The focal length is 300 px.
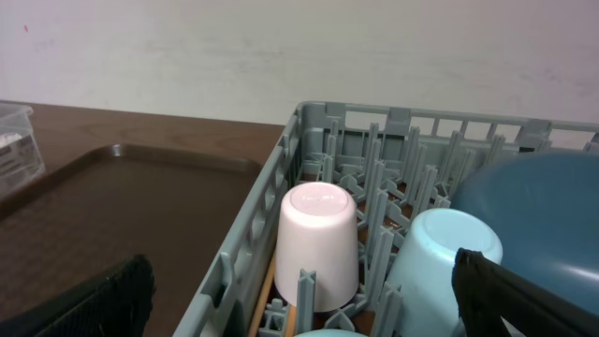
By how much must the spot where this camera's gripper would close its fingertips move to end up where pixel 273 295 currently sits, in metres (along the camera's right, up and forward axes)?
(-0.020, -0.077, 0.169)

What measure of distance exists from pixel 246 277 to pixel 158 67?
55.3 cm

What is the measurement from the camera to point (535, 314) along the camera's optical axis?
0.201 ft

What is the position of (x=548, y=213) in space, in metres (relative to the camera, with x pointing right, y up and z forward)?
(0.195, -0.036, 0.232)

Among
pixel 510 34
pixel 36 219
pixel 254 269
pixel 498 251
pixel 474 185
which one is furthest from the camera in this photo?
pixel 510 34

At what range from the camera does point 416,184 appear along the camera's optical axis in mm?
400

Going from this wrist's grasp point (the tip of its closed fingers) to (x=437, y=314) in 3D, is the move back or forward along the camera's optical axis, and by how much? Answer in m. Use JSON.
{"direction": "forward", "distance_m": 0.099}

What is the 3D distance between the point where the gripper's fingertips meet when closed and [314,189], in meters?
0.152

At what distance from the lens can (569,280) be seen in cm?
19.8

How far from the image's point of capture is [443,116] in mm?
431

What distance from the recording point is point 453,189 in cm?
41.4

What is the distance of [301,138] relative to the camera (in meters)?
0.447

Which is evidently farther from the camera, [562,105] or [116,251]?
[562,105]

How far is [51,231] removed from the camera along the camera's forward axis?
345mm

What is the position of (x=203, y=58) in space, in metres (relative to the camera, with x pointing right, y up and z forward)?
(-0.185, 0.216, 0.601)

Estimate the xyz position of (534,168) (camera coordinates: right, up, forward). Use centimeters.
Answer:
(22.1, -0.2, 27.9)

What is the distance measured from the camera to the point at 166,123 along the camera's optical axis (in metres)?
0.633

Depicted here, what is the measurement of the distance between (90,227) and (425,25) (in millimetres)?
574

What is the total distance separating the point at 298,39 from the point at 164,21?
26.3 centimetres

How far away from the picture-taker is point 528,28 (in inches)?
19.05

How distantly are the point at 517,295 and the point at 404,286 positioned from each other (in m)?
0.157

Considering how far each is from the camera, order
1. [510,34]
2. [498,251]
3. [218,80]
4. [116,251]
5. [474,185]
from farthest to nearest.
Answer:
[218,80] > [510,34] > [116,251] > [474,185] > [498,251]

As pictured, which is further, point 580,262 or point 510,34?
point 510,34

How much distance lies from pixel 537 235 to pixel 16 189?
23.20 inches

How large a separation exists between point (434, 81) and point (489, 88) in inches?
3.76

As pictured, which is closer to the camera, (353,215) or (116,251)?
(353,215)

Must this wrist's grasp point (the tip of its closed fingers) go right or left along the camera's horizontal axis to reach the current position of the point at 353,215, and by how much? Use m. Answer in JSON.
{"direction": "right", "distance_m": 0.042}
